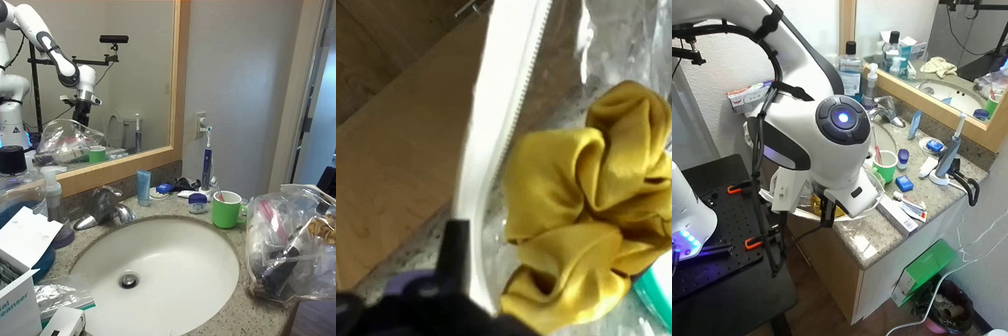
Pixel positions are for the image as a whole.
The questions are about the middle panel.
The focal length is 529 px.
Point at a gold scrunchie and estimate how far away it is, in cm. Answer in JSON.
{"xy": [592, 202], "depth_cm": 17.8}
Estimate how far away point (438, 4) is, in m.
1.048
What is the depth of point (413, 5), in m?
1.035
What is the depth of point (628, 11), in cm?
20.3
